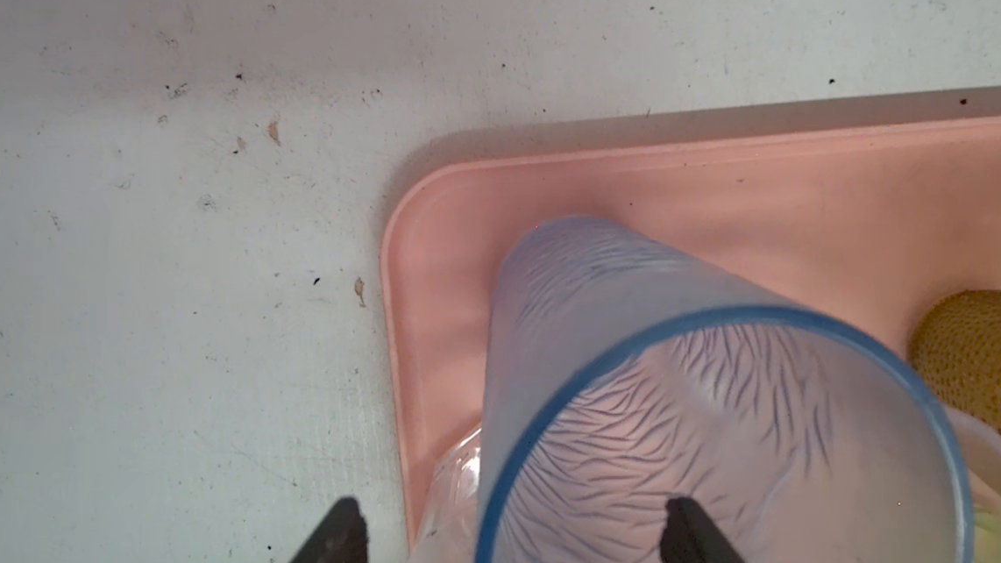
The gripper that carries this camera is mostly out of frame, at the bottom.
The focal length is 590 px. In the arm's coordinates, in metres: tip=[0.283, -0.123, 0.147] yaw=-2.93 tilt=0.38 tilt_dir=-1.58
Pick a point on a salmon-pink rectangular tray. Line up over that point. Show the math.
Salmon-pink rectangular tray: at (869, 221)
Spot straight below the gripper: (510, 544)
Offset right in the picture ≈ 0.157 m
Offset up in the picture ≈ 0.031 m
Picture right, in the arm's axes = (cos(yaw), sin(yaw)) = (cos(-2.93), sin(-2.93)) = (-0.978, -0.210)
Picture up, in the arm's axes = (-sin(yaw), cos(yaw)) = (0.210, -0.978)
Move = offset right * picture right + offset up * picture up = 0.157 * (-0.978, -0.210) + 0.031 * (0.210, -0.978) = (-0.147, -0.063) m
New position = tip + move = (0.283, -0.123) + (-0.147, -0.063) = (0.136, -0.186) m
Length of the move = sqrt((-0.147)^2 + (-0.063)^2) = 0.160 m
Already lined up (within 0.02 m)? 0.160 >= 0.02, so no
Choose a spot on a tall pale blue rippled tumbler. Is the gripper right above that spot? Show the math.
Tall pale blue rippled tumbler: at (600, 359)
Spot straight below the gripper: (510, 544)
Offset right in the picture ≈ 0.013 m
Offset up in the picture ≈ 0.030 m
Picture right, in the arm's axes = (cos(yaw), sin(yaw)) = (cos(-2.93), sin(-2.93)) = (-0.978, -0.210)
Picture up, in the arm's axes = (-sin(yaw), cos(yaw)) = (0.210, -0.978)
Move = offset right * picture right + offset up * picture up = 0.013 * (-0.978, -0.210) + 0.030 * (0.210, -0.978) = (-0.006, -0.032) m
New position = tip + move = (0.283, -0.123) + (-0.006, -0.032) = (0.277, -0.155) m
Length of the move = sqrt((-0.006)^2 + (-0.032)^2) = 0.033 m
Lined up (within 0.02 m)? 0.033 >= 0.02, so no
